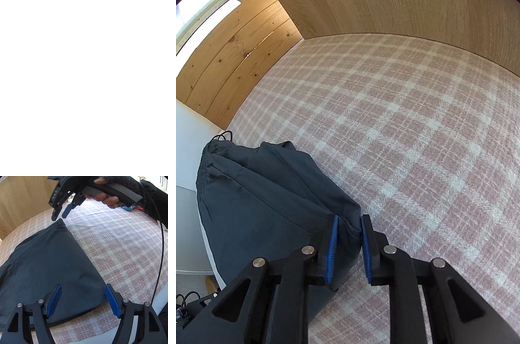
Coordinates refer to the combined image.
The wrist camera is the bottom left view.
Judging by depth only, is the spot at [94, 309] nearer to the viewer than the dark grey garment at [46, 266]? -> yes
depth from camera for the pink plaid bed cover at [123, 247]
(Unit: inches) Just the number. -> 7.6
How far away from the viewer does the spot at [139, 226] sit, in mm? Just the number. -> 235
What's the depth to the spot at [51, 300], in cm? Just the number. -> 7.1
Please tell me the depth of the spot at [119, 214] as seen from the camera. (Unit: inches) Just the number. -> 11.0
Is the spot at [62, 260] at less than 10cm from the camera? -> no
